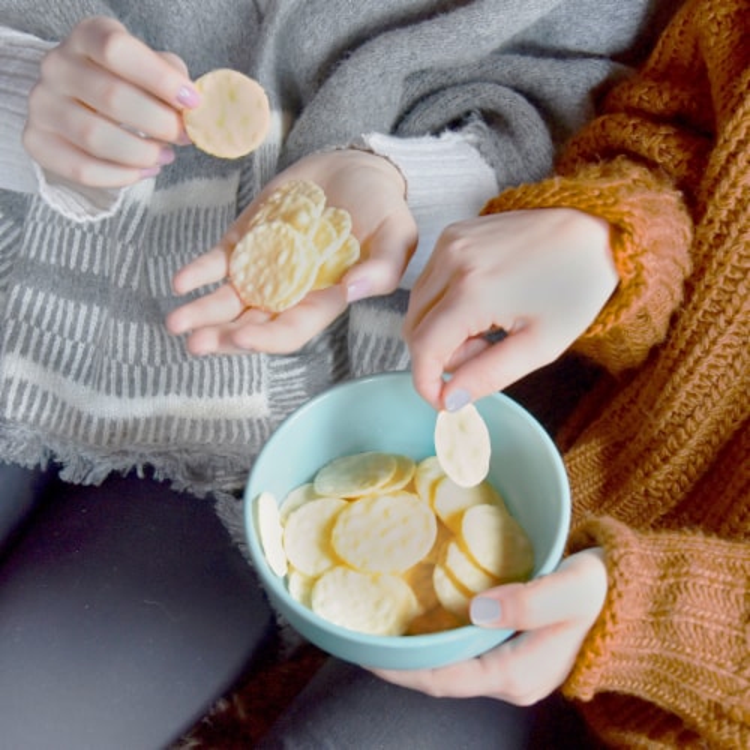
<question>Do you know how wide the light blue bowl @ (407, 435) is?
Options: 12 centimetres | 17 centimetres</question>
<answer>17 centimetres</answer>
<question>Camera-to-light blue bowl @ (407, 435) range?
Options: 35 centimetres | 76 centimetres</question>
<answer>76 centimetres</answer>
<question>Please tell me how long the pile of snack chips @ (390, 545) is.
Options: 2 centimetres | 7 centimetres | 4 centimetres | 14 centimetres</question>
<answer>14 centimetres</answer>
